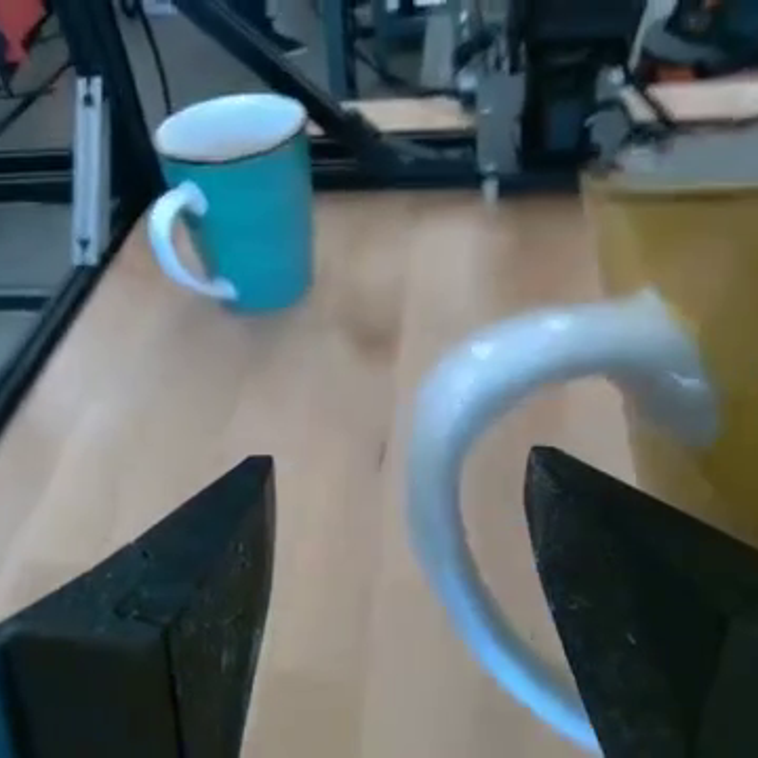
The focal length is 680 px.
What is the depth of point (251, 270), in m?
0.442
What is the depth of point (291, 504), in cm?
34.7
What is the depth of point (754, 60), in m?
1.680
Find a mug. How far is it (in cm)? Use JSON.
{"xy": [232, 144], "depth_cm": 39.8}
